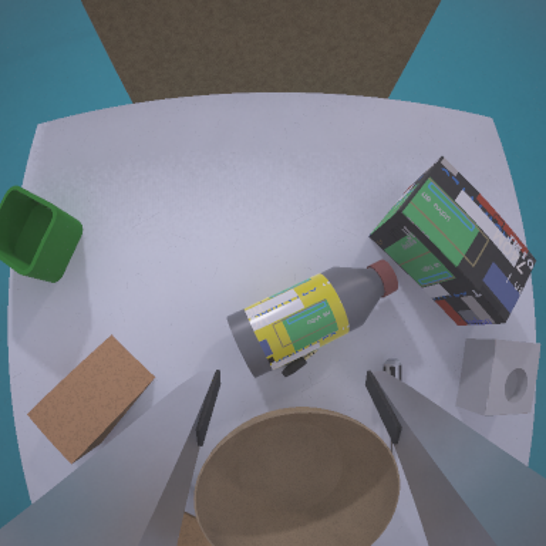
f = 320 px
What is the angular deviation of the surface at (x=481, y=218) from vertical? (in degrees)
90
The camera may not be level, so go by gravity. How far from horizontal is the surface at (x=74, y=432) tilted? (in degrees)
32
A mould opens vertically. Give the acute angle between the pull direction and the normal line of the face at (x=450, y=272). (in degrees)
89
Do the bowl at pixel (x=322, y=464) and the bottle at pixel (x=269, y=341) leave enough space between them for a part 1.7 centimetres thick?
yes
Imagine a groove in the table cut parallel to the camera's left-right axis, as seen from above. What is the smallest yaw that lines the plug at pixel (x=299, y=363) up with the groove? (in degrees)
37
